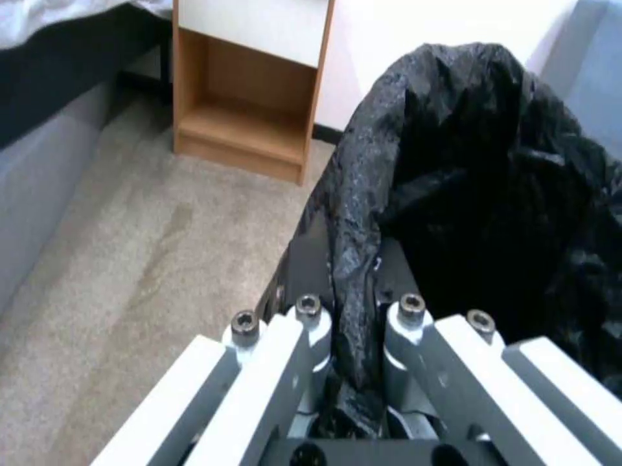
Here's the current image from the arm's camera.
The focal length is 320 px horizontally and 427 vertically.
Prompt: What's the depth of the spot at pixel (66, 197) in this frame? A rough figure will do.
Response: 0.69 metres

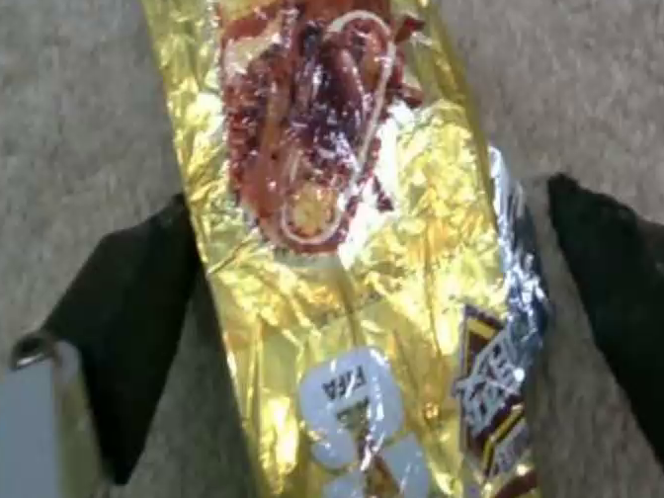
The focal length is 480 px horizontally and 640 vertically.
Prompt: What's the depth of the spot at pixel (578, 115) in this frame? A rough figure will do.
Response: 0.11 metres

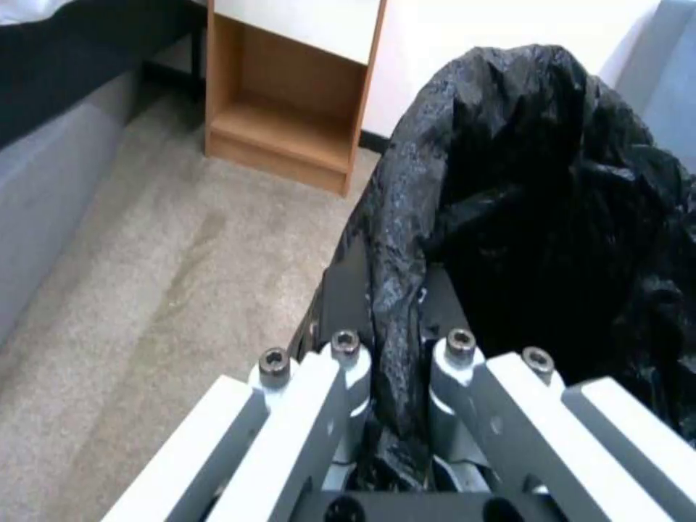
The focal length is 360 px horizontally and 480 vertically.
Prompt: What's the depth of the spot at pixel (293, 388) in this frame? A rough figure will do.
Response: 0.08 metres

